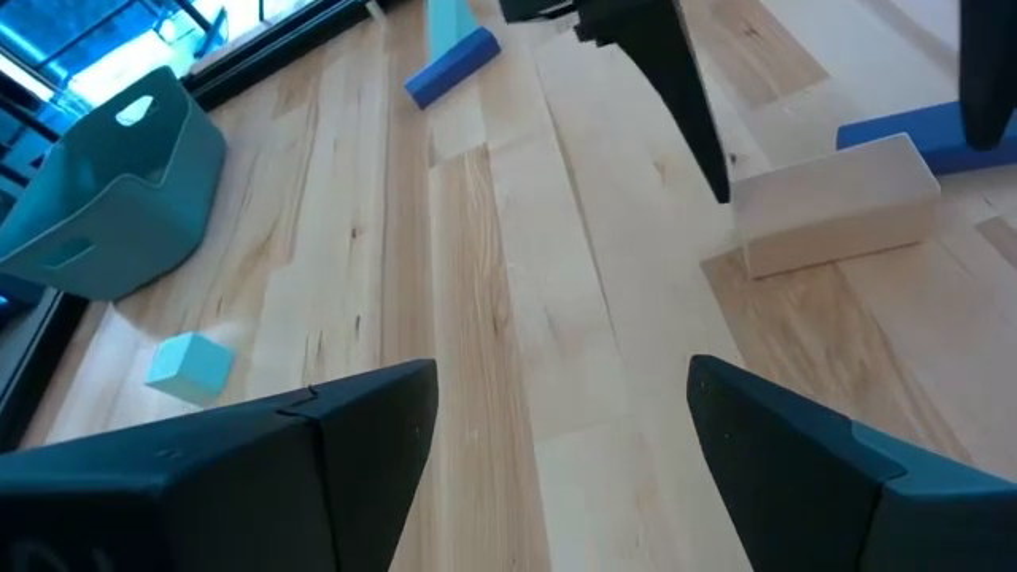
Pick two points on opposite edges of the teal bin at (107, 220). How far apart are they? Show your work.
Actual span ≈ 19.8 cm
Edges: (23, 277), (213, 124)
Span in pixels = √((213 − 23)² + (277 − 124)²) = 244 px
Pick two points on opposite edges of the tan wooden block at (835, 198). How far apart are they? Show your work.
Actual span ≈ 3.8 cm
Edges: (825, 157), (850, 255)
Span in pixels = √((850 − 825)² + (255 − 157)²) = 101 px
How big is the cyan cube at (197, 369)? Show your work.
Actual span ≈ 4.3 cm
Edges: (156, 352), (226, 381)
Span in pixels = √((226 − 156)² + (381 − 352)²) = 76 px
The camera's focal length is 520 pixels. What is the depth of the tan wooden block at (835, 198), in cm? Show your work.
Distance from the camera = focal length × actual span ÷ span in pixels = 520 × 3.8 ÷ 101 = 19.6 cm
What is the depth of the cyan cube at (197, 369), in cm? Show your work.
Distance from the camera = focal length × actual span ÷ span in pixels = 520 × 4.3 ÷ 76 = 29.4 cm
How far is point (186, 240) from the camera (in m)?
0.411
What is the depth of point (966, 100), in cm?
16.2
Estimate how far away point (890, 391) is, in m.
0.169
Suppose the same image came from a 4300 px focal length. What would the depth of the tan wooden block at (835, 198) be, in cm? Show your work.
Distance from the camera = focal length × actual span ÷ span in pixels = 4300 × 3.8 ÷ 101 = 161.8 cm
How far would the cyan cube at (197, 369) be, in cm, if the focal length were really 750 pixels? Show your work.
Distance from the camera = focal length × actual span ÷ span in pixels = 750 × 4.3 ÷ 76 = 42.4 cm
